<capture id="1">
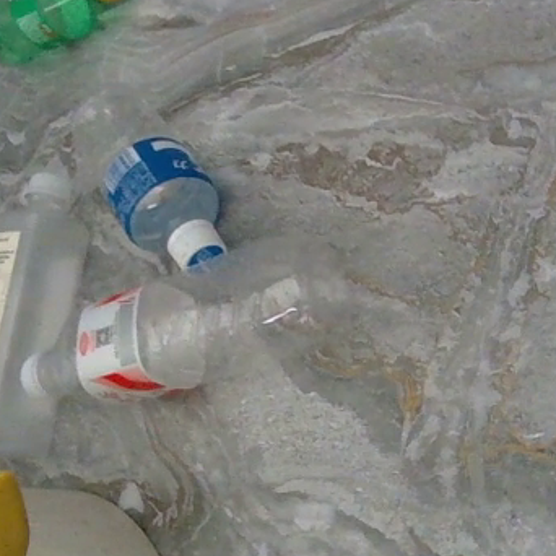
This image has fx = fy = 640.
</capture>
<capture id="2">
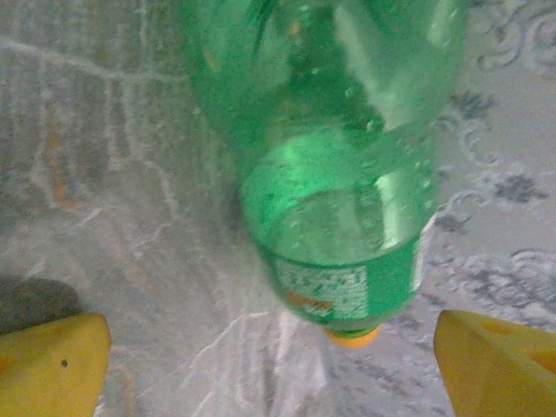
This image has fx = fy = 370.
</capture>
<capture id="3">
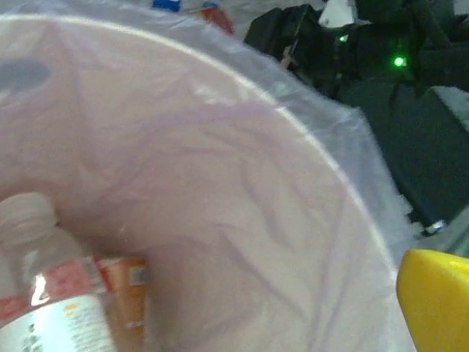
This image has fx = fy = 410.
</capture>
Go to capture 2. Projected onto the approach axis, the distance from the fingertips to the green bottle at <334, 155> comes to 0.6 cm.
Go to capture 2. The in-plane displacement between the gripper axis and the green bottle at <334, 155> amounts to 1.4 cm right and 4.5 cm up.
